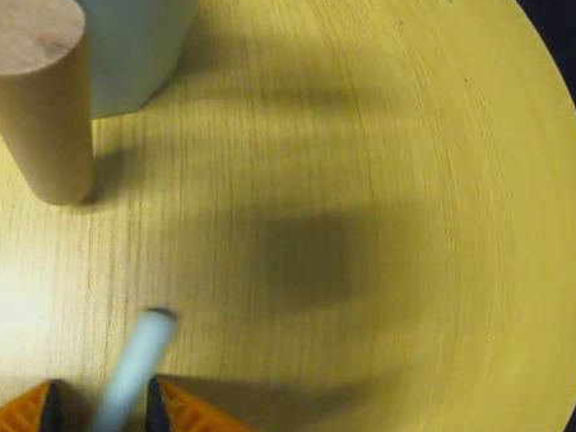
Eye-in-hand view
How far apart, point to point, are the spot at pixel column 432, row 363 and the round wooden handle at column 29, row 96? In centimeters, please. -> Roughly 20.5 cm.
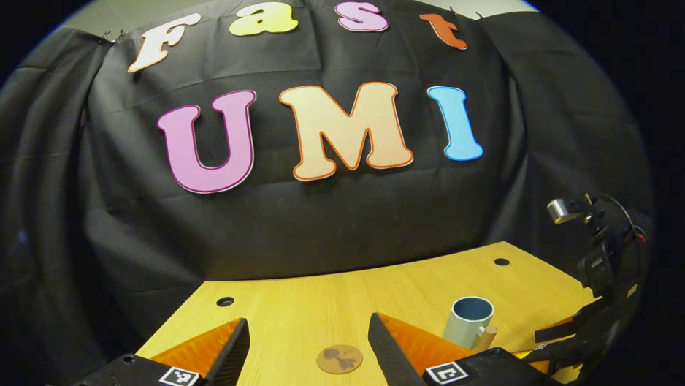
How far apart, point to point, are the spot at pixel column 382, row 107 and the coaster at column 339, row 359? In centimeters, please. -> Roughly 69.3 cm.
